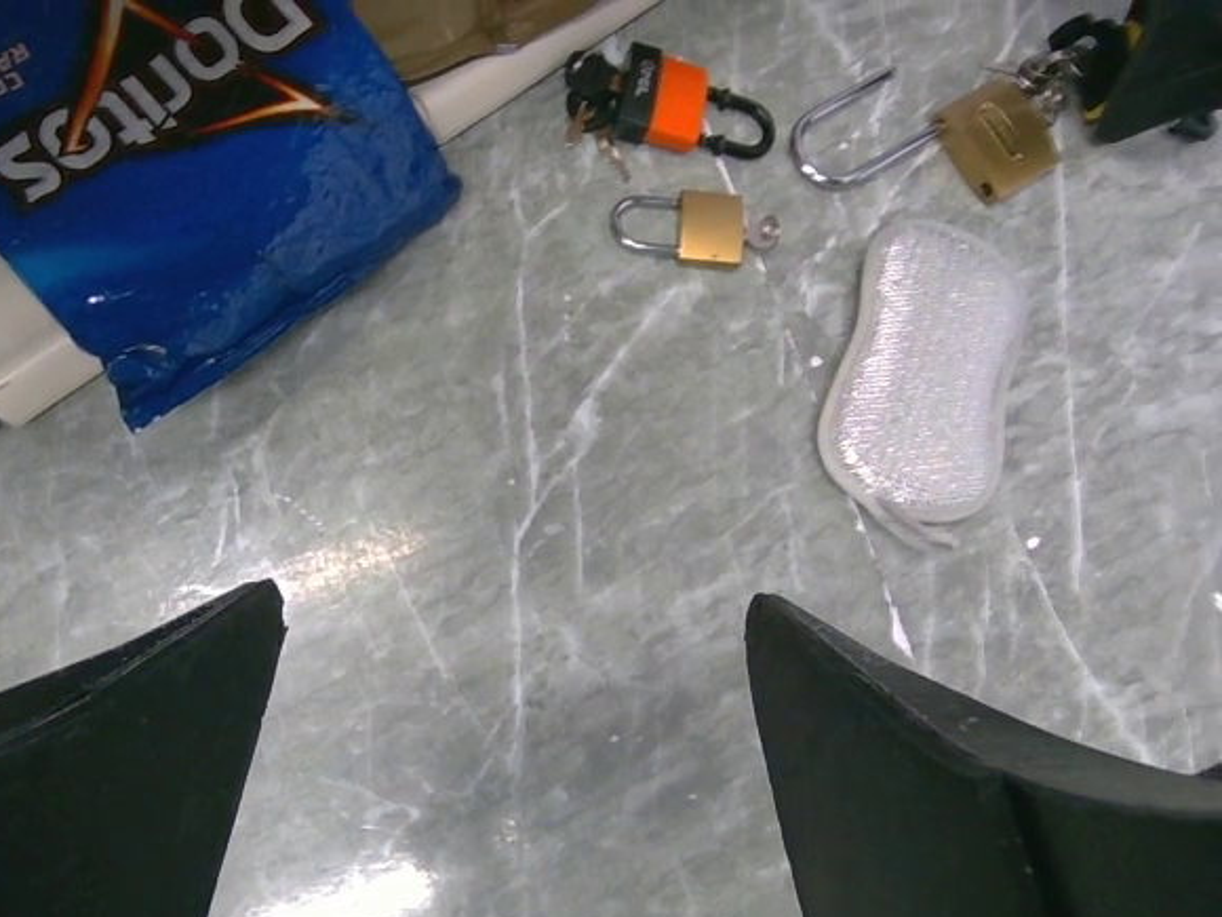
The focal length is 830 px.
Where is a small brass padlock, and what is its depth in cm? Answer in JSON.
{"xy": [713, 237], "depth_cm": 40.2}
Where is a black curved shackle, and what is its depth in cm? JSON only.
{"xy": [719, 95], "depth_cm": 41.8}
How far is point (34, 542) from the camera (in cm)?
35.4
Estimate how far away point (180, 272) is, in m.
0.31
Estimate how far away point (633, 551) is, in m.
0.39
